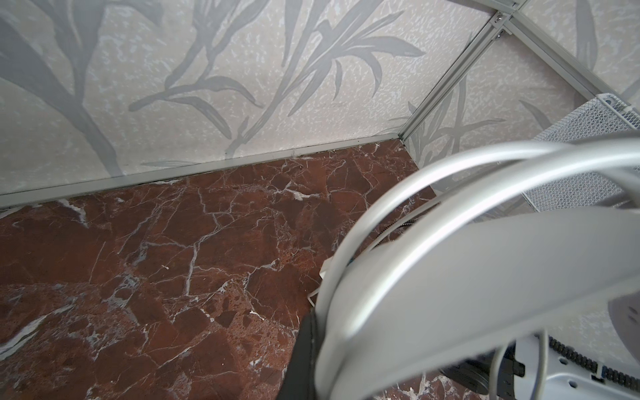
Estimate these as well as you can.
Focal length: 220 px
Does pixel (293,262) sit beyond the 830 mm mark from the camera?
No
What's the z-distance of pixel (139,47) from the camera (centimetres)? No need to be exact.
29
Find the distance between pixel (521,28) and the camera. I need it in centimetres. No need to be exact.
50
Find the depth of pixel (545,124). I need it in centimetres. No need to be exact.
52
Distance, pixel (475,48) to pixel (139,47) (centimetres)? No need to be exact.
72
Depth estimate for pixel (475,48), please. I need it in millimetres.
576
